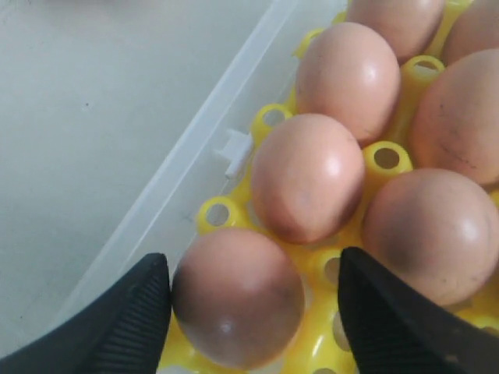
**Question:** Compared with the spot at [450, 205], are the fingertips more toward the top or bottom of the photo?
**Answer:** Bottom

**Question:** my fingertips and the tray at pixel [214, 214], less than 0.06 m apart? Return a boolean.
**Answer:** True

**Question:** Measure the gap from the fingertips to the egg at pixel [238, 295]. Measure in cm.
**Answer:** 1.2 cm

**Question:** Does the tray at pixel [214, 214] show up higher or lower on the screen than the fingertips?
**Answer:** Higher

